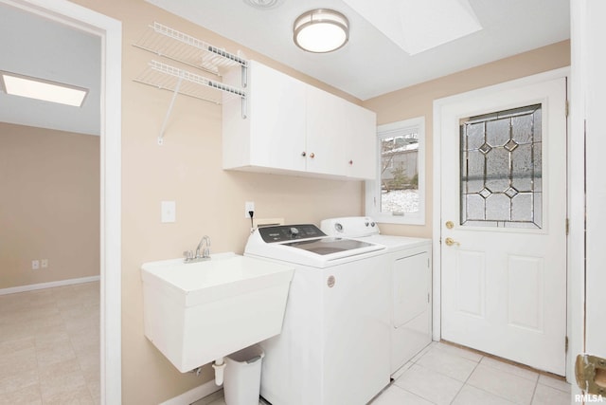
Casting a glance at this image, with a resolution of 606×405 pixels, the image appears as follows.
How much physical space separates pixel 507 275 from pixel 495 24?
1.82 meters

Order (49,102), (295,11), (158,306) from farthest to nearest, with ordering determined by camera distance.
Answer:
1. (49,102)
2. (295,11)
3. (158,306)

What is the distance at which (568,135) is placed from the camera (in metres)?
2.01

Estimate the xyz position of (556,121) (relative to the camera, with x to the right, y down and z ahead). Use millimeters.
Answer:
(1840, -585, 2068)

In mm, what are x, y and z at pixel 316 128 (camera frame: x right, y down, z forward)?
(105, -567, 2184)

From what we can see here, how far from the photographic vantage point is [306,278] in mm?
1573

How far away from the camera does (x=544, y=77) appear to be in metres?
2.11

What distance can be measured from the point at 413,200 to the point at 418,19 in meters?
1.53

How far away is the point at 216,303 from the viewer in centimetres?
129

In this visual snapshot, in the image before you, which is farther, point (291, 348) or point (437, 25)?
point (437, 25)

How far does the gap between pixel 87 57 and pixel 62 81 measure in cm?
67

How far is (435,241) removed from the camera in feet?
8.60

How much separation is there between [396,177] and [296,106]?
1.44m

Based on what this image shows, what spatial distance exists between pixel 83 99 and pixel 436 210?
3926 mm

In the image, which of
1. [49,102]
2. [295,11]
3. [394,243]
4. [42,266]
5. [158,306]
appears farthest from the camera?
[42,266]

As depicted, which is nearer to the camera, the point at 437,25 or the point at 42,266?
the point at 437,25

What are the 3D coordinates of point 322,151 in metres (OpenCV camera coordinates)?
(0.15, -0.40, 2.24)

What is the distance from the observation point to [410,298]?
2.25 meters

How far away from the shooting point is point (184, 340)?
1221mm

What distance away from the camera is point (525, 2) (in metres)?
1.67

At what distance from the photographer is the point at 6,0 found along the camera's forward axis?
4.27 feet

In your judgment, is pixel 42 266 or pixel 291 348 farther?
pixel 42 266

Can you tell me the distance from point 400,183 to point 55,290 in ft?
16.6
